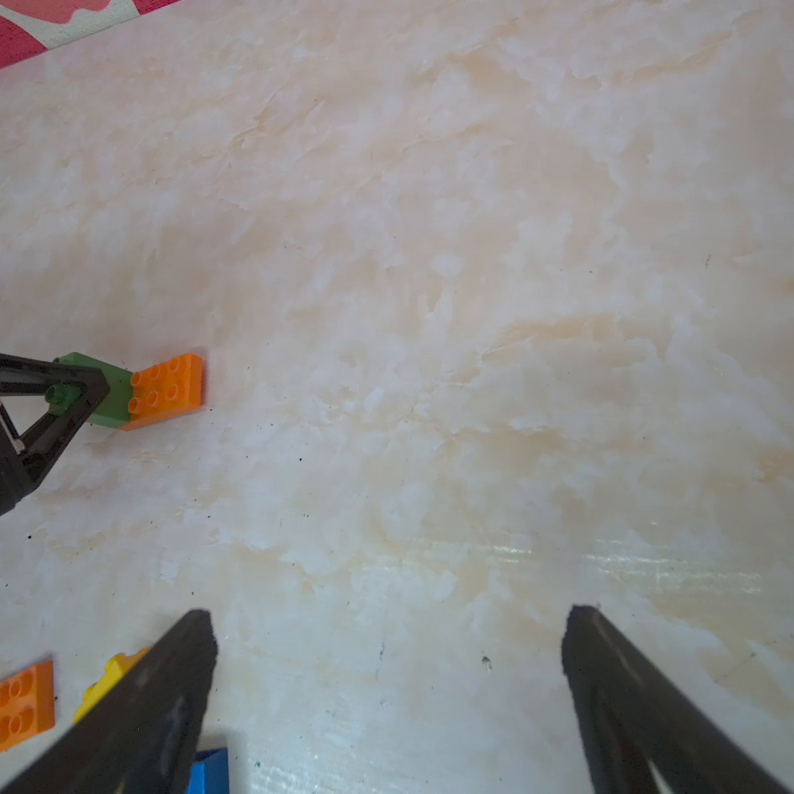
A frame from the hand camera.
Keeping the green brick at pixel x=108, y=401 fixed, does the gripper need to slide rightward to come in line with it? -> No
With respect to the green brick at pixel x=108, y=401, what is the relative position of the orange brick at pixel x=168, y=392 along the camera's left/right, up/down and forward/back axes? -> Right 2.6cm, up 0.5cm and forward 1.6cm
